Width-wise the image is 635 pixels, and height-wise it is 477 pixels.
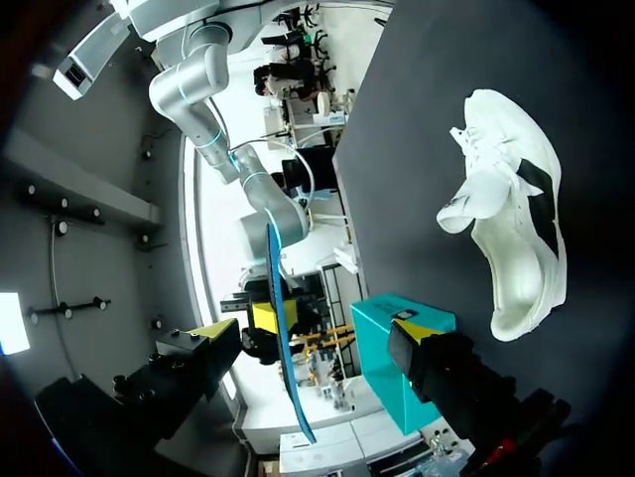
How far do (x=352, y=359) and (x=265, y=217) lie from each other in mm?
3353

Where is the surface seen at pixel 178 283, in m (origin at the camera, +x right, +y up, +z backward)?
(-2.064, -0.602, -2.624)

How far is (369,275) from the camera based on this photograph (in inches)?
33.44

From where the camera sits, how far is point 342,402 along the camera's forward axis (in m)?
2.586

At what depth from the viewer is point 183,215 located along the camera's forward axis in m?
2.685

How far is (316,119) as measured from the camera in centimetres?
257.4

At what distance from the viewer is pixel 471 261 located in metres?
0.290

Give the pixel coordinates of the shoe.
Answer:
[516, 238]

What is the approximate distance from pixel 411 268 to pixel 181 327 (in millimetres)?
3305

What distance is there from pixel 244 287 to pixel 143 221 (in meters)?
3.008

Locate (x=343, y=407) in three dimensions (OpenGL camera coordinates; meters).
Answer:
(0.442, -2.566, -2.521)

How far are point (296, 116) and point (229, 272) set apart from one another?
8.778 feet

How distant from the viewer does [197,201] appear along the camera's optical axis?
3.098 m

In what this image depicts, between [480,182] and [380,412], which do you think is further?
[380,412]

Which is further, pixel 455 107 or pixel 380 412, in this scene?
pixel 380 412

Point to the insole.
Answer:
(278,328)

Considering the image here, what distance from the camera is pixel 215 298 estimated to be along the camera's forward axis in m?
2.989

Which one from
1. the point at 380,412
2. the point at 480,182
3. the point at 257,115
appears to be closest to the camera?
the point at 480,182

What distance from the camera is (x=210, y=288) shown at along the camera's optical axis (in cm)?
299.3
